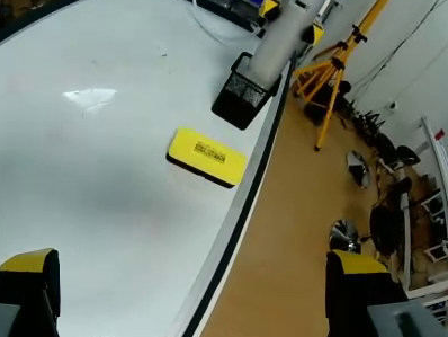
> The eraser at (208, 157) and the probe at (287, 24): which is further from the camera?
The eraser.
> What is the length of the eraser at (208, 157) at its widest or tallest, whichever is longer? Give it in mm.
111 mm.
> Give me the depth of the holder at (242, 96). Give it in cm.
36.9 cm.
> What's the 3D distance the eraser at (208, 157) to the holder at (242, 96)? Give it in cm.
11.9 cm.
